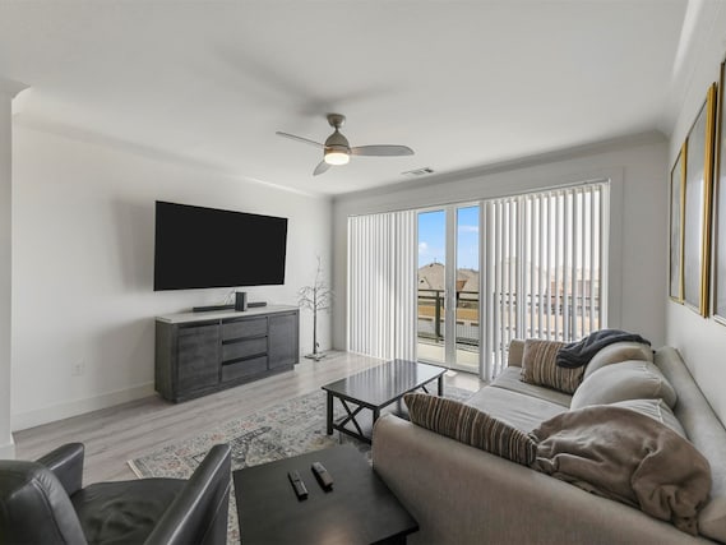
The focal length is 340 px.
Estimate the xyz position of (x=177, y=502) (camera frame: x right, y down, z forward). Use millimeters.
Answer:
(-591, 731, 1056)

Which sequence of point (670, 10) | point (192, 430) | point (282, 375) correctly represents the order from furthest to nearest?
point (282, 375) → point (192, 430) → point (670, 10)

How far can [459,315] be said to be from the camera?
15.8 feet

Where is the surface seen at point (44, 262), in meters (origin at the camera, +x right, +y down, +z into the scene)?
(-2.71, -0.09, 2.76)

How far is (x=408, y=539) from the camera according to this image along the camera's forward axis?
1314 mm

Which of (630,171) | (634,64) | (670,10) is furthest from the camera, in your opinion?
(630,171)

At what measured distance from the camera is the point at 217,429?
2691mm

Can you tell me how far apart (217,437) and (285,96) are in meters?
2.55

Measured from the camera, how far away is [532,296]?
378 cm

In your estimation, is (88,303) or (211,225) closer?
(88,303)

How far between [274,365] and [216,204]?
6.76ft

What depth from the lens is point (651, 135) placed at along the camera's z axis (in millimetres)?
3096

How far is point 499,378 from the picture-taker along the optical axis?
112 inches

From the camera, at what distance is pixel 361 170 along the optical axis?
4.08 meters

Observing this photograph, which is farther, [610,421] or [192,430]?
[192,430]

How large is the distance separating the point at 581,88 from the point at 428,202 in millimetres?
2300

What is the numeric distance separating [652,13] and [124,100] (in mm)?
3127

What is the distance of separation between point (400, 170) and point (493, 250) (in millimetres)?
1440

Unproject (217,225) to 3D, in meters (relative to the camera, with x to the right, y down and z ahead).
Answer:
(-1.64, -0.53, 3.75)

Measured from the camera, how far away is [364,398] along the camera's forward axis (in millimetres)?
2433

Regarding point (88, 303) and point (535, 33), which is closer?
point (535, 33)

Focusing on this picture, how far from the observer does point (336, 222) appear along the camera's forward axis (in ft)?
18.2

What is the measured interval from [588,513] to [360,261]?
14.7 feet
